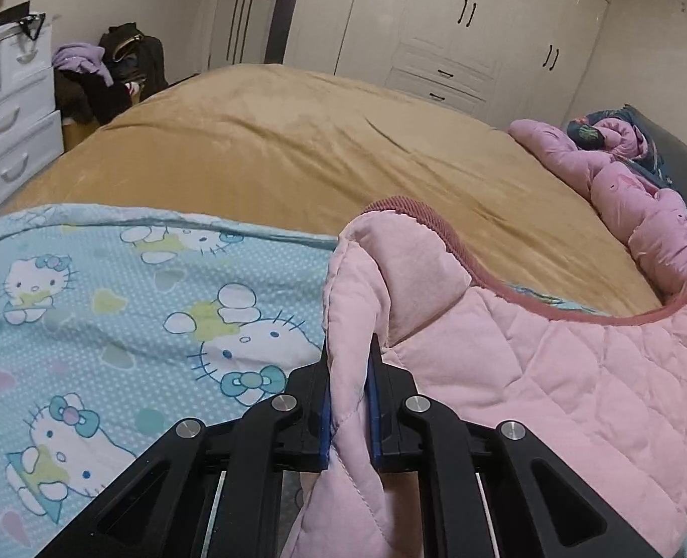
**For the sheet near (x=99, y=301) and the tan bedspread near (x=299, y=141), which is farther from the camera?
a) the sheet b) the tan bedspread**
b

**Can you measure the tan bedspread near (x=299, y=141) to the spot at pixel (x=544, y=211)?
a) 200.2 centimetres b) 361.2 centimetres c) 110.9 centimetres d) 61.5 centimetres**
d

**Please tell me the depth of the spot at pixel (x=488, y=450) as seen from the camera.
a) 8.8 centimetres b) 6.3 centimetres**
b

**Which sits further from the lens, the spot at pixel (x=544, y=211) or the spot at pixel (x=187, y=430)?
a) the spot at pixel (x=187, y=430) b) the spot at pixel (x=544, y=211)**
b

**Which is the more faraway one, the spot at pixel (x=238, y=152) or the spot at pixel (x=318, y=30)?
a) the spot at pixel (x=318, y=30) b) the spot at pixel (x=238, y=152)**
a

